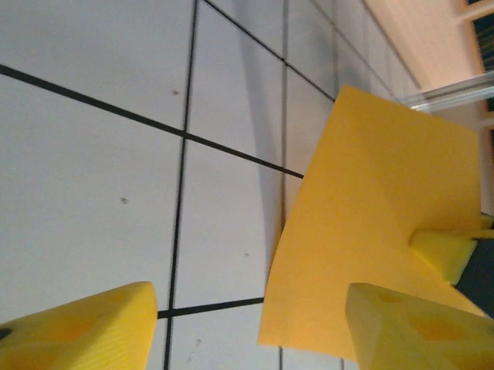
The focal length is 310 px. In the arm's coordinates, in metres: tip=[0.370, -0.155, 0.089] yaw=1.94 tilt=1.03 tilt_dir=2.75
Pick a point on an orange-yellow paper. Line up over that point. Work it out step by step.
Orange-yellow paper: pixel (394, 169)
Going straight down, the gripper lands at: (123, 281)
Gap right in the picture ~ 0.161 m
Gap up in the picture ~ 0.074 m
Picture right, in the arm's axes = (cos(yaw), sin(yaw)) = (cos(1.94), sin(1.94)) = (-0.361, 0.933)
Picture up, in the arm's axes = (-sin(yaw), cos(yaw)) = (-0.933, -0.361)
Move = gap right * picture right + gap up * picture up = 0.161 * (-0.361, 0.933) + 0.074 * (-0.933, -0.361) = (-0.127, 0.123) m
New position = tip + move = (0.370, -0.155) + (-0.127, 0.123) = (0.243, -0.032) m
Length of the move = sqrt((-0.127)**2 + 0.123**2) = 0.177 m
Lined up before moving (within 0.02 m)? 0.177 >= 0.02, so no
